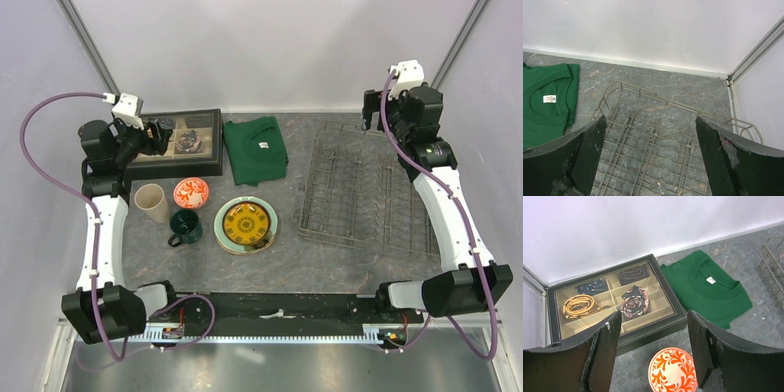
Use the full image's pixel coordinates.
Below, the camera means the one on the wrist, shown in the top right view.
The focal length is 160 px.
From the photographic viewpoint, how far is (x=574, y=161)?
90 millimetres

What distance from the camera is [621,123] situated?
1.622ft

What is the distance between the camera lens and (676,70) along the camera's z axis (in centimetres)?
60.6

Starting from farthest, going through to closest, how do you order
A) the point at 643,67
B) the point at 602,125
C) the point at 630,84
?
the point at 643,67 > the point at 630,84 > the point at 602,125

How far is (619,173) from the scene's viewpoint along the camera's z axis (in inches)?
17.03

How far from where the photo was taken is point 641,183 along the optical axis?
1.394ft

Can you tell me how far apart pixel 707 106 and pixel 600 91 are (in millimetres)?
369

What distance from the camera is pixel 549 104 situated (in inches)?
18.90

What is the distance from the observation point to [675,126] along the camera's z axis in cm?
50.8

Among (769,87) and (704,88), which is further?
(704,88)

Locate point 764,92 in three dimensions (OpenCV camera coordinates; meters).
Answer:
(0.335, -0.019, 0.474)

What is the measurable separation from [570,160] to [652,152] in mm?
402

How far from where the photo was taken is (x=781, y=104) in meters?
0.41

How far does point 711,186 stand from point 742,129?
0.47 m

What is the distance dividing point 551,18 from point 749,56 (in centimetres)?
64.6

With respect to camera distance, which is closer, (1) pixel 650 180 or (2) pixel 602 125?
(2) pixel 602 125

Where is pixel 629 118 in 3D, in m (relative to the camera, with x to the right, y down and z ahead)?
(-0.074, 0.063, 0.507)
